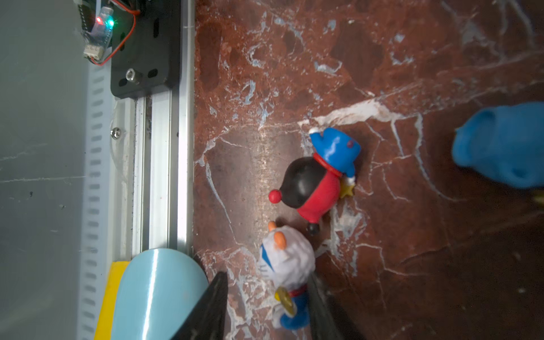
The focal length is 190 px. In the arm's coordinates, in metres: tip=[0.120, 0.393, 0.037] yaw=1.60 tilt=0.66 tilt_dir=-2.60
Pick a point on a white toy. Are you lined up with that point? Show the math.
White toy: at (287, 262)
Going straight down, the gripper lands at: (265, 277)
Offset right in the picture: about 0.012 m
Offset up in the picture: about 0.009 m
Picture right, in the arm's axes = (cos(yaw), sin(yaw)) = (cos(1.60), sin(1.60)) = (-0.029, 1.000)
Picture up, in the arm's axes = (-sin(yaw), cos(yaw)) = (-1.000, -0.029)
Move = offset right * picture right + offset up * picture up = 0.012 * (-0.029, 1.000) + 0.009 * (-1.000, -0.029) = (-0.009, 0.012) m
New position = tip + move = (0.120, 0.393) + (-0.009, 0.012) = (0.111, 0.405) m
Distance to move = sqrt((-0.009)^2 + 0.012^2) = 0.015 m
Lined up (within 0.02 m)? 0.015 < 0.02, so yes
